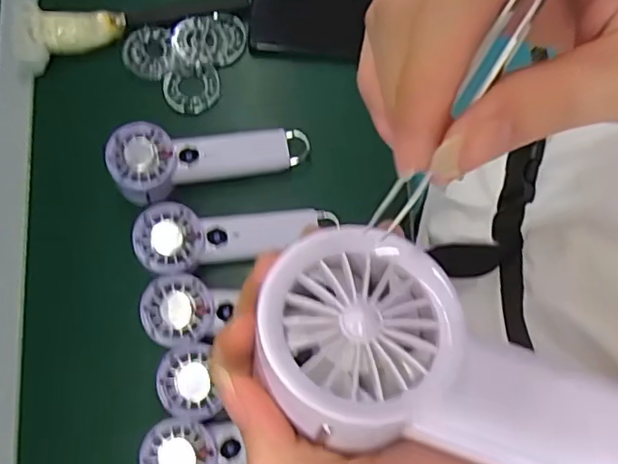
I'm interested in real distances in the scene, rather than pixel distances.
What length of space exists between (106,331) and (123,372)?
63mm

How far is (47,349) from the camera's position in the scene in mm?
786

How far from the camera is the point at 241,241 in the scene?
0.570 meters

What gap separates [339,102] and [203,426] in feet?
1.278

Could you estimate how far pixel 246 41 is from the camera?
0.647m

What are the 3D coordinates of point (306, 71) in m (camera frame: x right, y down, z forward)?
(-0.003, -0.181, 0.663)

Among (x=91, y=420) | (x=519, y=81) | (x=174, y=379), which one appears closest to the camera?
(x=519, y=81)

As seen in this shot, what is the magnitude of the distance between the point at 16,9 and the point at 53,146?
6.39 inches

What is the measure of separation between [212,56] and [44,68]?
0.585ft

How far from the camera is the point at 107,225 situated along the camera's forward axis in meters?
0.797

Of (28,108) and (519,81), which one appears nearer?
(519,81)

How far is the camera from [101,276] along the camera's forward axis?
815mm

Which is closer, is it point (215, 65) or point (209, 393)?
point (209, 393)

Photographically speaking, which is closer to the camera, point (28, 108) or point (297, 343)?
point (297, 343)

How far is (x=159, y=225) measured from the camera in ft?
1.783

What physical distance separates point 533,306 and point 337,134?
1.438 ft

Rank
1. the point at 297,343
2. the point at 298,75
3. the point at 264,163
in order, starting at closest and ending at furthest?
the point at 297,343 → the point at 264,163 → the point at 298,75

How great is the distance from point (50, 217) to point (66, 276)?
0.086 m

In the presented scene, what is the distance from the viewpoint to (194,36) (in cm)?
63.8

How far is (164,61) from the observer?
2.036ft

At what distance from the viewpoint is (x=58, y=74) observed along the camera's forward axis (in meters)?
0.648

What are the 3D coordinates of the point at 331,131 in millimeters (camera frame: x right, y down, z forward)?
(27, -122, 718)

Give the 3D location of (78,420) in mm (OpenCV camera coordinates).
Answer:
(-311, 254, 796)
